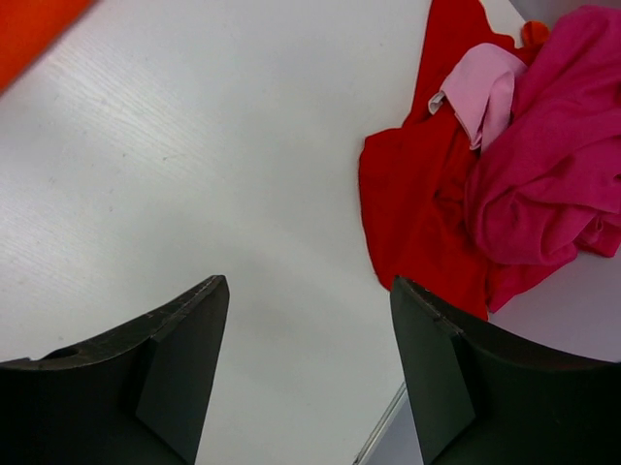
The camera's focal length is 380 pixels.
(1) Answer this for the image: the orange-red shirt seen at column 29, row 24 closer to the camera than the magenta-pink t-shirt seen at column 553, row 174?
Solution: yes
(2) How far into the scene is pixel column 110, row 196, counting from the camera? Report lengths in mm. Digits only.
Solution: 354
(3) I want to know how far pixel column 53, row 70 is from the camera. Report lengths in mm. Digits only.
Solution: 328
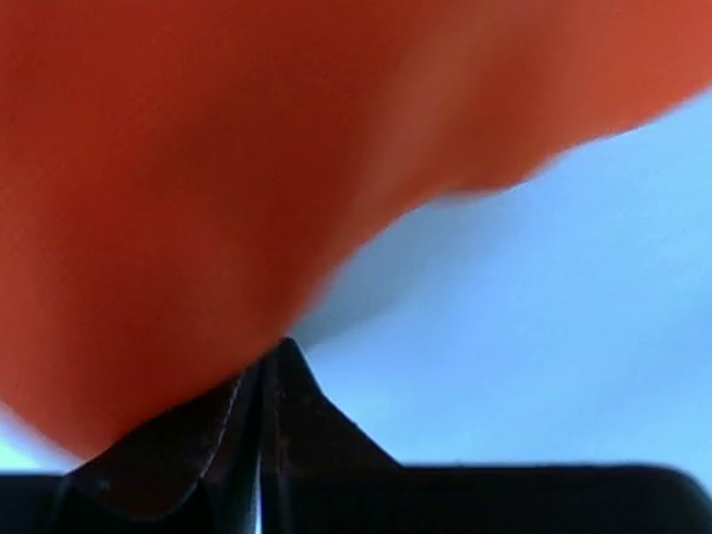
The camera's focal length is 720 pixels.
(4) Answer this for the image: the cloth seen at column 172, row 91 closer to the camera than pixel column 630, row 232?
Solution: yes
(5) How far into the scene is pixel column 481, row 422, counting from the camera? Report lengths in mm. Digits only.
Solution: 165
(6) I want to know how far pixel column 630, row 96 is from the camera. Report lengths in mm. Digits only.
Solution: 118
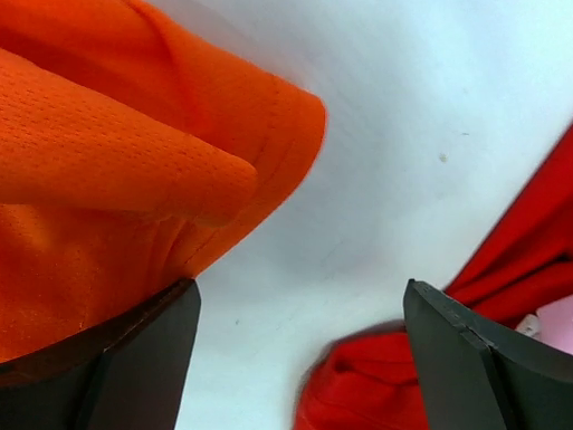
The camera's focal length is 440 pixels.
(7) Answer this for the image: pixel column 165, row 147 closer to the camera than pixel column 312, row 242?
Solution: yes
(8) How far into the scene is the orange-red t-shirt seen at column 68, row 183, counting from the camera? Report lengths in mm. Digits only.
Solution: 82
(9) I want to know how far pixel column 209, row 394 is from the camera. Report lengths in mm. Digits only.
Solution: 207
